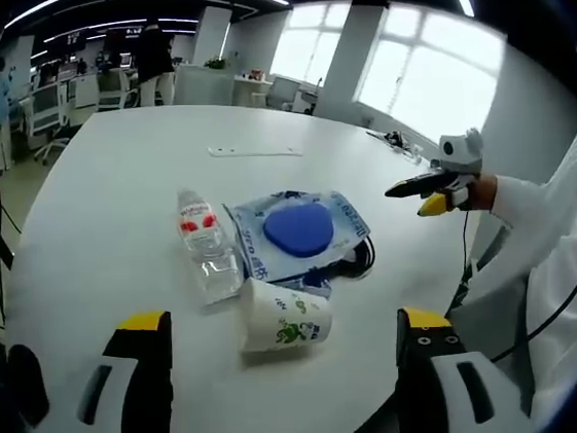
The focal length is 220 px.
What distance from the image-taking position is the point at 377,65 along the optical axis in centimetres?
219.9

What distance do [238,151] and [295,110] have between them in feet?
9.812

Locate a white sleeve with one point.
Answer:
(555, 242)

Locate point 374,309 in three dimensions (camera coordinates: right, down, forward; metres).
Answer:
(0.124, 0.132, 0.273)

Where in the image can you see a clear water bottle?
(206,246)

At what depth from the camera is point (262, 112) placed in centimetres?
102.0

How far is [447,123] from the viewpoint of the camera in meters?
1.743

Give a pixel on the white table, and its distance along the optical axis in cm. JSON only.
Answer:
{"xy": [103, 200], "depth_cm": 27.7}

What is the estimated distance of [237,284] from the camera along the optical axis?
0.231m

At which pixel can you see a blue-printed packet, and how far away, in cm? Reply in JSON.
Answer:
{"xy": [298, 227], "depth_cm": 29.4}

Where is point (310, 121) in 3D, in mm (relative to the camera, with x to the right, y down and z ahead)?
(122, -527, 1125)

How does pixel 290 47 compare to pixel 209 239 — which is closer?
pixel 209 239

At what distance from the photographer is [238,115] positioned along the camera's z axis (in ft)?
2.805

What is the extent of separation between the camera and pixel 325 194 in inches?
14.25

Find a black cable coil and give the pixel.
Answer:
(360,259)

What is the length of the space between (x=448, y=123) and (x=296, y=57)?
3026 mm

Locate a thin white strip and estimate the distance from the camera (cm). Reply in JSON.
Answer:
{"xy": [253, 151], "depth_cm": 57.7}

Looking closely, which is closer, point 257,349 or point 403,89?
point 257,349

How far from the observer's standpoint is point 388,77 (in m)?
2.154

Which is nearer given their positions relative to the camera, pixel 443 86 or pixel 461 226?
pixel 461 226

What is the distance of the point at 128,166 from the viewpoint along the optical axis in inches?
14.59

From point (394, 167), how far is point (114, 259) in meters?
1.055

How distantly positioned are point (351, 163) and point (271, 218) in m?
0.552
